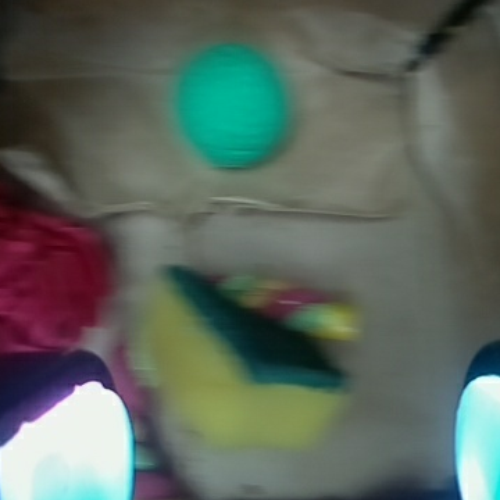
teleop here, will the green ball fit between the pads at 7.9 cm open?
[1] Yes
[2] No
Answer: [1] Yes
